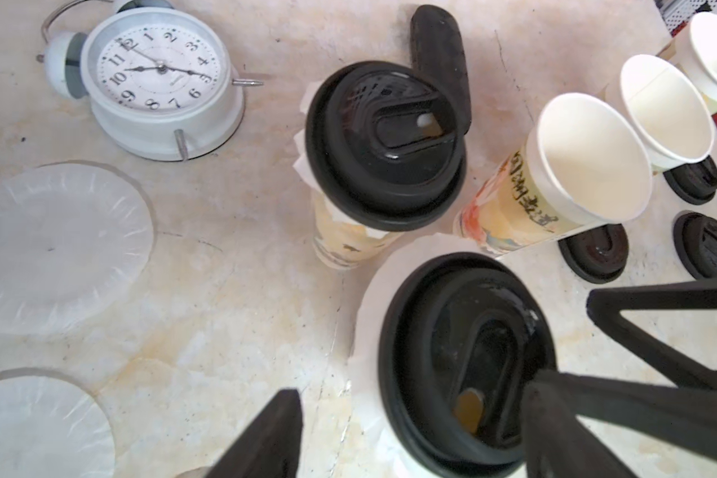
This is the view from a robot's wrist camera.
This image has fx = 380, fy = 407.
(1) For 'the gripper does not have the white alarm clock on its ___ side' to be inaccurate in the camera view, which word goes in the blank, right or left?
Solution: left
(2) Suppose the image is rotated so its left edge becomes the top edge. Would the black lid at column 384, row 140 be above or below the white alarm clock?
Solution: below
